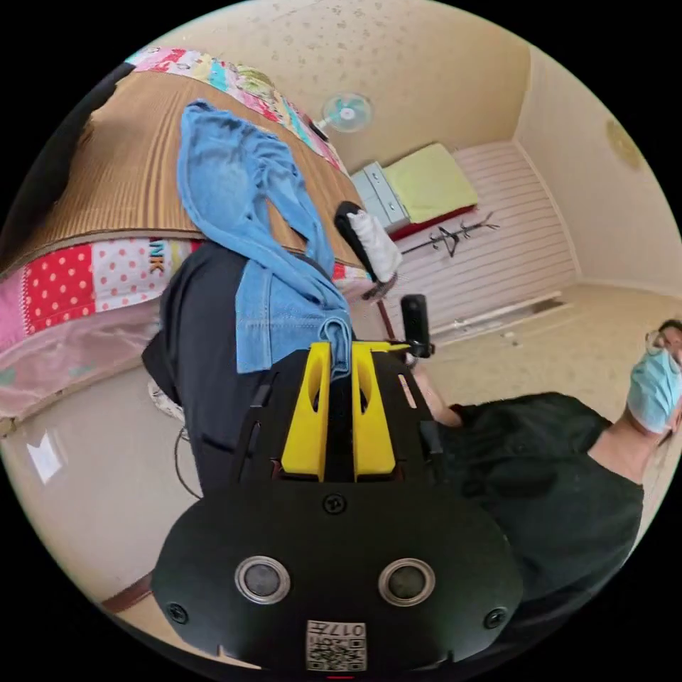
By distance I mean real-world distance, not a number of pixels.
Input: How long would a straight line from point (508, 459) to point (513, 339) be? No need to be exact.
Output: 1.8 m.
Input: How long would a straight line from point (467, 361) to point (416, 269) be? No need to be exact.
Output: 1.9 m.
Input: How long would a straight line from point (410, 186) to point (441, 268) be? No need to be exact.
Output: 1.3 m.
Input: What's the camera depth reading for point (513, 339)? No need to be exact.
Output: 1.5 m.
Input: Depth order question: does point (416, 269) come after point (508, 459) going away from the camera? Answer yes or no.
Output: Yes.
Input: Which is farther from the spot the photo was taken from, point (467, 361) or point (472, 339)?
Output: Point (472, 339).
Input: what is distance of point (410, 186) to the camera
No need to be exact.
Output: 2.2 m.
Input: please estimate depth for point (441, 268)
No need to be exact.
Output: 2.7 m.
